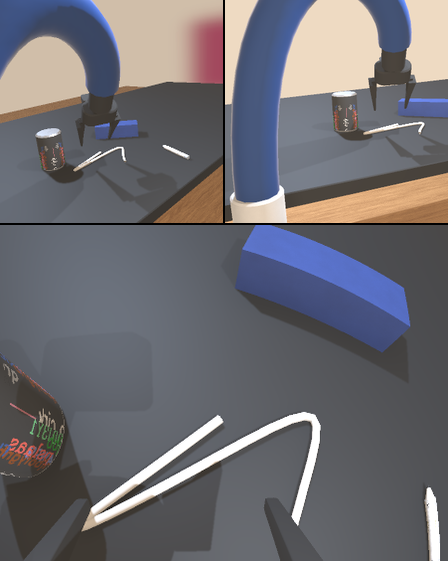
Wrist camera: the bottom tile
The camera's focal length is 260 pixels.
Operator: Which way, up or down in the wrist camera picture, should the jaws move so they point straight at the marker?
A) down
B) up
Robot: A
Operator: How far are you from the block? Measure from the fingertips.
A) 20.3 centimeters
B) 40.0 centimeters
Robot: A
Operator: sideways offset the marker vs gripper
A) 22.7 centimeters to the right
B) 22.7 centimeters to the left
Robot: A
